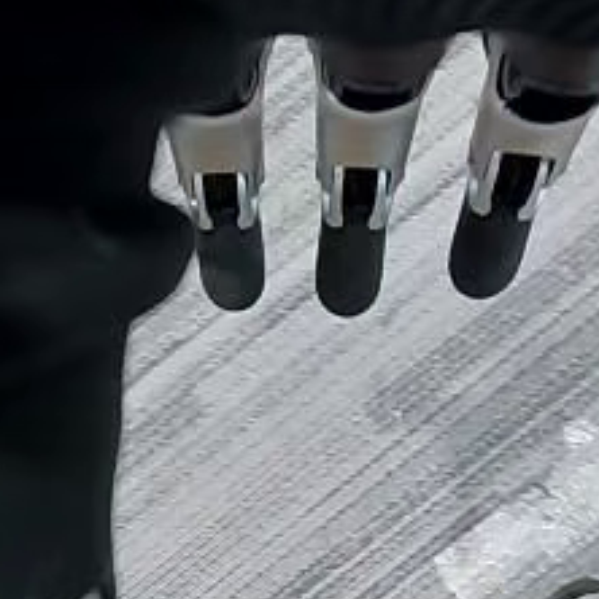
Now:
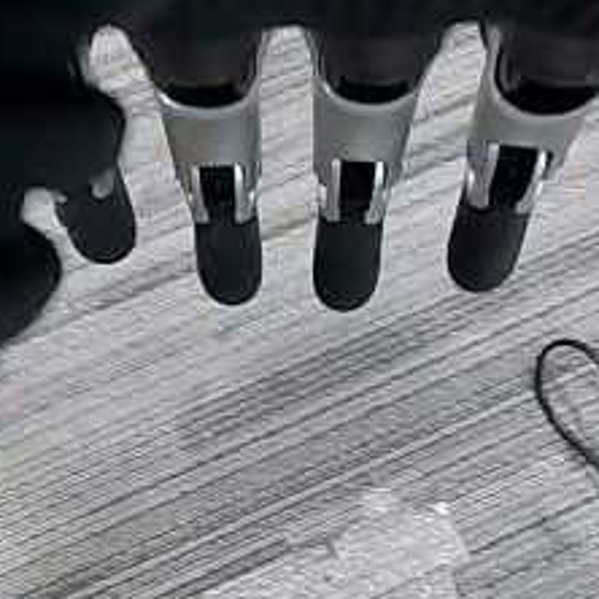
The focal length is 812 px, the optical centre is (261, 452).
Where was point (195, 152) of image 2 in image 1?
on the gripper
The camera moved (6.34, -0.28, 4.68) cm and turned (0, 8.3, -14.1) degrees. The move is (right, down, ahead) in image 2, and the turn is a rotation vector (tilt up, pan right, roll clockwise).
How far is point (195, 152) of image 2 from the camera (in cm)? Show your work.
In image 1: it moves with the camera, so can't triangulate
Depth by eye: about 14.9 cm
